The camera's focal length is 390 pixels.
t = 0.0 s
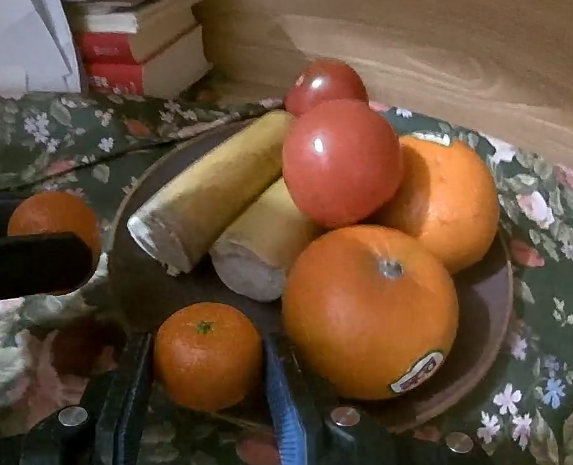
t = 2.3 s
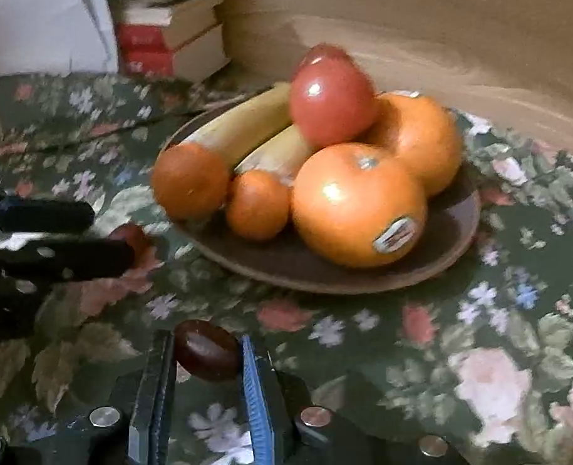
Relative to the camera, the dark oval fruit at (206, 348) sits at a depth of 4.4 inches.
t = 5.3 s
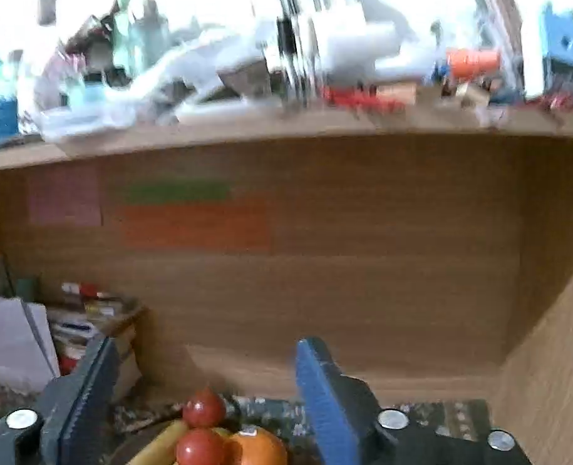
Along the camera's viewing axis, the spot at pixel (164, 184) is 18.5 inches out.
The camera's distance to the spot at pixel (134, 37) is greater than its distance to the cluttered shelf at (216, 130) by 4.3 inches.
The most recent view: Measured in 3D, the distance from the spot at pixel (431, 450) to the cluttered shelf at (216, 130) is 8.1 inches.
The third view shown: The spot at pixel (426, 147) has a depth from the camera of 16.2 inches.
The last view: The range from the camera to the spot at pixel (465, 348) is 17.6 inches.
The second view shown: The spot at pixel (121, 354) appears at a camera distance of 5.7 inches.
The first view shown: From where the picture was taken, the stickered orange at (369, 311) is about 4.4 inches away.
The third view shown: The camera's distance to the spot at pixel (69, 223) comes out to 19.8 inches.
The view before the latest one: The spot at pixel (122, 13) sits 12.1 inches from the camera.
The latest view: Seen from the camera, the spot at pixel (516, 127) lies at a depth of 7.9 inches.
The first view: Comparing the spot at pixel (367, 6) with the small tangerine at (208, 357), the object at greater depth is the spot at pixel (367, 6).
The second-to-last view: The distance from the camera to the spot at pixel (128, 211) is 8.6 inches.
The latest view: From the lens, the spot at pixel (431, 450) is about 2.7 inches away.
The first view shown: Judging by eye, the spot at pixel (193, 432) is 5.0 inches from the camera.
